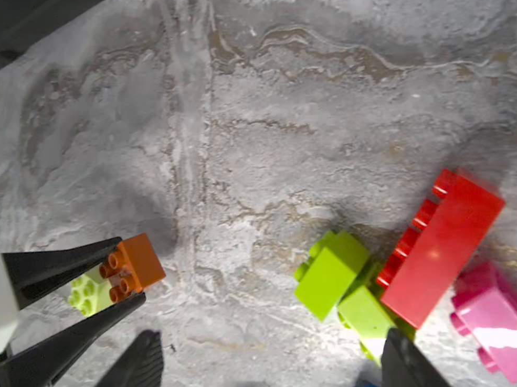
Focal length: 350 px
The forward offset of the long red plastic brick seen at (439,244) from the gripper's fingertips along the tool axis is 5 centimetres.
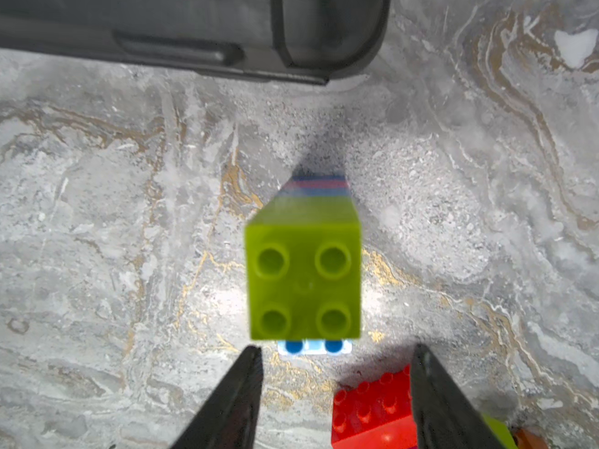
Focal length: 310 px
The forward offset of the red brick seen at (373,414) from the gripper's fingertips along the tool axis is 4 centimetres.
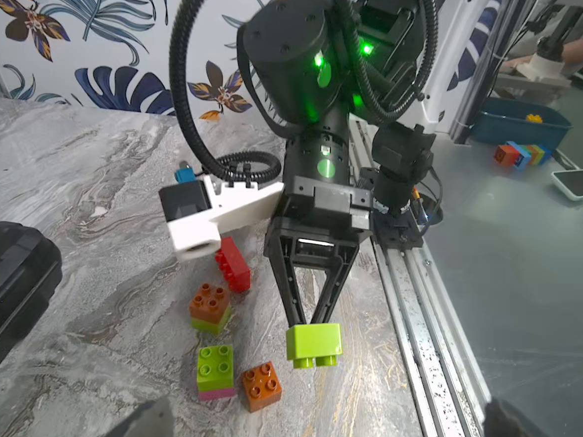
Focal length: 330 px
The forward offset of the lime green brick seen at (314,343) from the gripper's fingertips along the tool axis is 11 centimetres.
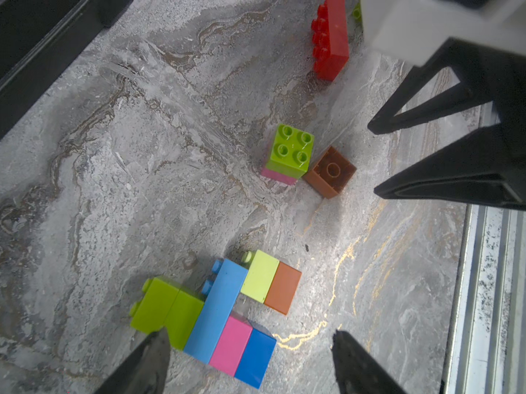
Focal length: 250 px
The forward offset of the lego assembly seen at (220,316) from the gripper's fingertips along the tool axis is 6 centimetres.
